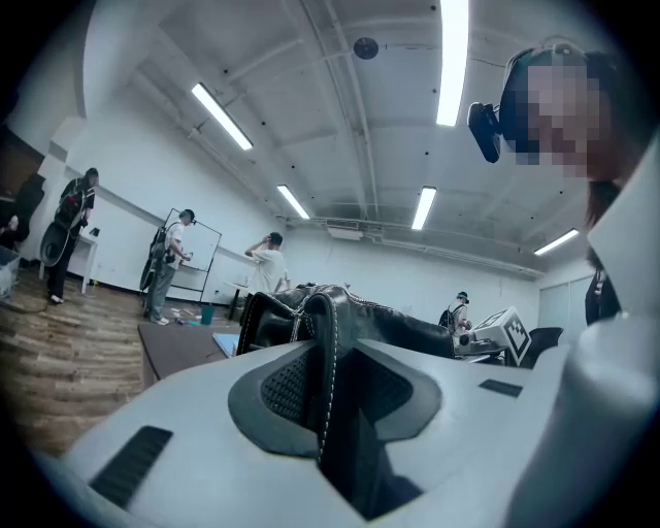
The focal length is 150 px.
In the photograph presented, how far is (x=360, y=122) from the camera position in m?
1.919

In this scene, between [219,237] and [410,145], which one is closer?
[410,145]

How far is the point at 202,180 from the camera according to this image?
257.2cm

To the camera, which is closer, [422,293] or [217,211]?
[217,211]

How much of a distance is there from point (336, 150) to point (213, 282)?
4.030m

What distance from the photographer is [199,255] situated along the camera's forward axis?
2.764 m

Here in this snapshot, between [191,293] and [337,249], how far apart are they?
414.5 centimetres

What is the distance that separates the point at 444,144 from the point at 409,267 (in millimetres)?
3097

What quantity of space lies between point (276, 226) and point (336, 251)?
2.248 metres

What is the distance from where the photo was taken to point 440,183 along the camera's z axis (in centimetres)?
263.8

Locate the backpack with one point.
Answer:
(327,351)

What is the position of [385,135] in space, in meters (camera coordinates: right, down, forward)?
(0.895, -2.132, 2.091)

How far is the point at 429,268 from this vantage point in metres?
3.934

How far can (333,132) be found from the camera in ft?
7.183

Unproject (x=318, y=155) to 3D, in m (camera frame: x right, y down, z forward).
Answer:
(-0.263, -2.156, 2.733)

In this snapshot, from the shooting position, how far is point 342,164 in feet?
9.418

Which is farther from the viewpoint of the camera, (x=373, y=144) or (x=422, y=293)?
(x=422, y=293)

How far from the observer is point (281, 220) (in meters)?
5.264
